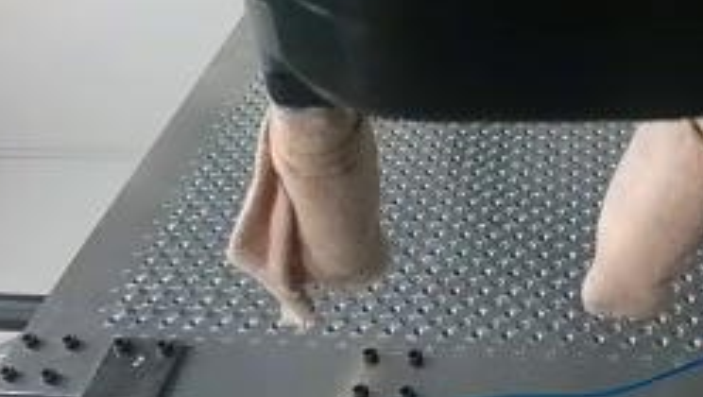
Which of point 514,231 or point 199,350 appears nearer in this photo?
point 199,350

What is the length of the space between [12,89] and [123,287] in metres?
1.54

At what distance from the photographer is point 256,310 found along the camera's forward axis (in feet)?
2.05

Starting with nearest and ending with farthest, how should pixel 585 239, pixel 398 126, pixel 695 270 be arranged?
pixel 695 270 → pixel 585 239 → pixel 398 126

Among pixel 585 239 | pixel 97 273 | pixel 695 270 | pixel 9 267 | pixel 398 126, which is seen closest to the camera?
pixel 695 270

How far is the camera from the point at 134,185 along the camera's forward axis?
77.3 cm

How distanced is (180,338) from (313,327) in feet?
0.30

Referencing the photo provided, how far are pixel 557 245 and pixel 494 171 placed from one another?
106mm

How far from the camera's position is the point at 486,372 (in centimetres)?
54.3

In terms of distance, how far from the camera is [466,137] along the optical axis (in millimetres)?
758

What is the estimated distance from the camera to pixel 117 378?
0.59 m

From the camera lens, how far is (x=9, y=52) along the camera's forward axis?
1.98 metres

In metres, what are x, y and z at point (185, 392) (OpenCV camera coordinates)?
(-0.106, 0.126, 0.572)

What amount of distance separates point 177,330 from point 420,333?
0.17 m

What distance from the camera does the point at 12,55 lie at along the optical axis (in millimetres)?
1983

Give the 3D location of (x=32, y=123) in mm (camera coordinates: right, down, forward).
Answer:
(-733, -174, 2099)

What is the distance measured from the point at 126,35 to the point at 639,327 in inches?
60.18

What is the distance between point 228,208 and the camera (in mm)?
728

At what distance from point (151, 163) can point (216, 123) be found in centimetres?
7.5

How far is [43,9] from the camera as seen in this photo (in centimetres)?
187.7

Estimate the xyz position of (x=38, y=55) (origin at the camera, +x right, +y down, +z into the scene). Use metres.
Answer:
(-0.673, -0.310, 1.962)

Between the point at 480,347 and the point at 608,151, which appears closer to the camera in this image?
the point at 480,347

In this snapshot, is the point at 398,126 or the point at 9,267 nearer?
the point at 398,126
